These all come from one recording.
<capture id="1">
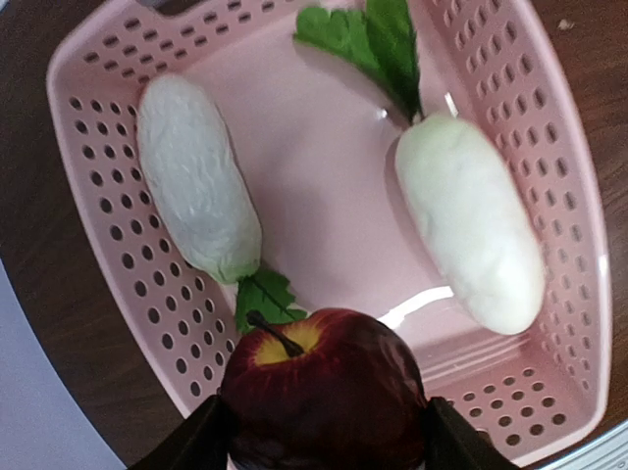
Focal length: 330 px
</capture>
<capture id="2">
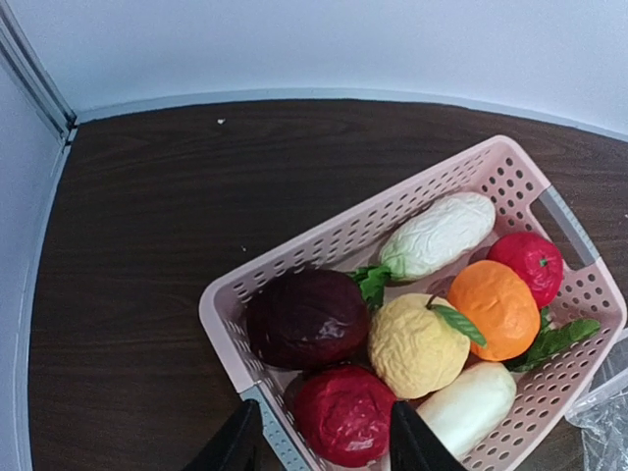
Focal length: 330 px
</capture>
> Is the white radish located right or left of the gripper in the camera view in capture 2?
Right.
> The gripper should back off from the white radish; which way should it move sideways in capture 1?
Left.
